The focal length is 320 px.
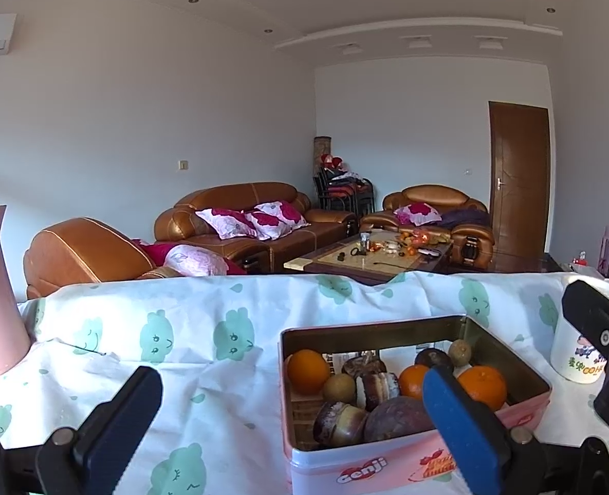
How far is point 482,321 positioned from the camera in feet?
1.06

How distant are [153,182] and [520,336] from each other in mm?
2786

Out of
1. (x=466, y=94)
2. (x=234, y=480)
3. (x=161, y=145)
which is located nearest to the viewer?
(x=234, y=480)

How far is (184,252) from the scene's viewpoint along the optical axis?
136.7cm

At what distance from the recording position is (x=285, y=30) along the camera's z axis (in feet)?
10.65

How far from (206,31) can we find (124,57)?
3.573 feet

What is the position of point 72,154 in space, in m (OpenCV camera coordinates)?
(-1.703, -0.748, 1.805)

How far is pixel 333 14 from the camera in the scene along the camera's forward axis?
9.507 ft

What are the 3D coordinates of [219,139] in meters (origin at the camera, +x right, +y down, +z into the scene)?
(-0.881, -1.157, 3.097)

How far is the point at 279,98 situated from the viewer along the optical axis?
387.1cm

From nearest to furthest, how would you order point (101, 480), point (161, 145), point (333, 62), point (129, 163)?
point (101, 480) < point (129, 163) < point (161, 145) < point (333, 62)

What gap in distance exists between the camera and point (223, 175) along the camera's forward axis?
3192 millimetres

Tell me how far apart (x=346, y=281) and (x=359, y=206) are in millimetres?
3873

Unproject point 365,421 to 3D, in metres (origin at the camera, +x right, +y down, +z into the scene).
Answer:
(0.041, 0.112, 0.179)

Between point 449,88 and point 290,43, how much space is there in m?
2.22

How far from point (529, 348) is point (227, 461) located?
342 millimetres

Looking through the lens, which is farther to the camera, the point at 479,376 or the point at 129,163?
the point at 129,163

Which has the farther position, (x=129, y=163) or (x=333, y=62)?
(x=333, y=62)

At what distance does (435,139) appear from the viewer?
3.91 metres

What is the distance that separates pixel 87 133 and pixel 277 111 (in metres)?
2.51

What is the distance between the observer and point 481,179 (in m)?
3.72

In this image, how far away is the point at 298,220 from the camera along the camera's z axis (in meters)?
3.25

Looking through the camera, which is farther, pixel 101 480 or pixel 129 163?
pixel 129 163
